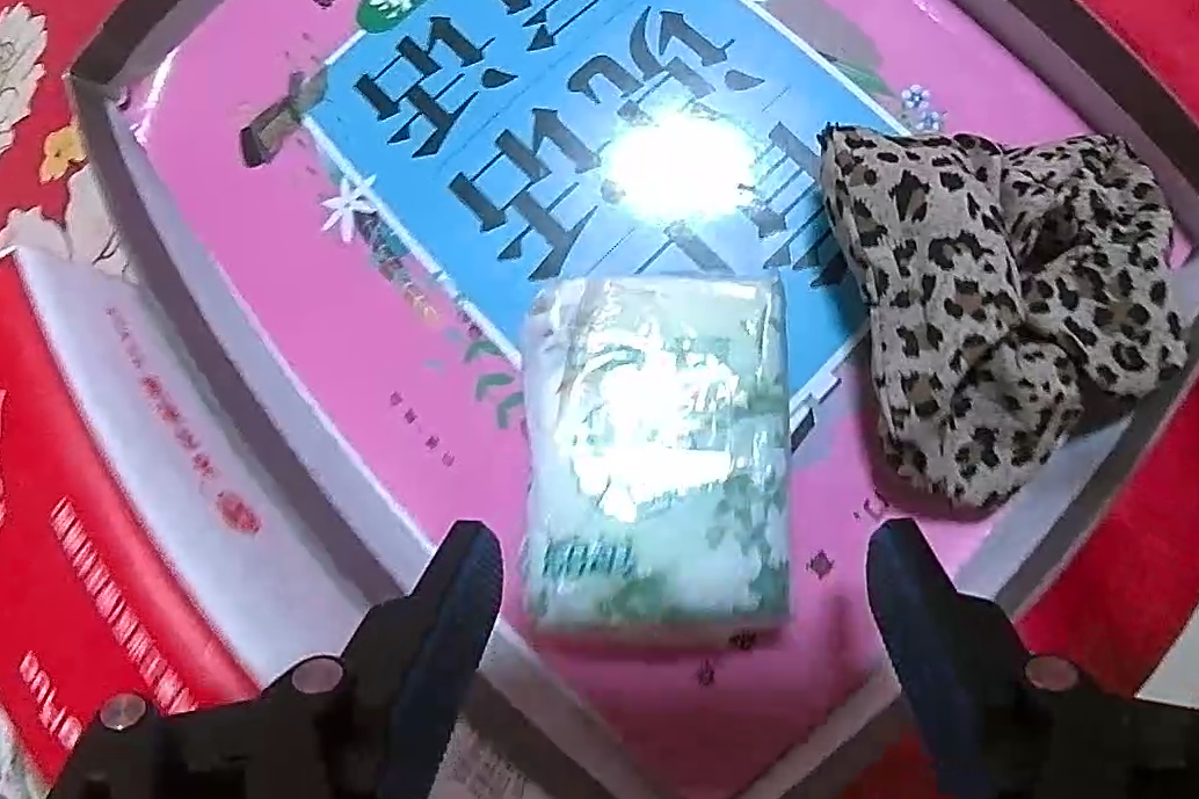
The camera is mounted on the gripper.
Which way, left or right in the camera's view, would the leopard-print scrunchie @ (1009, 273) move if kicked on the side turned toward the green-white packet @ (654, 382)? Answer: right
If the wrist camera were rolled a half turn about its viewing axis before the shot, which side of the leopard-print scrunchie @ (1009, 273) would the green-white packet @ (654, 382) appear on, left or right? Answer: right
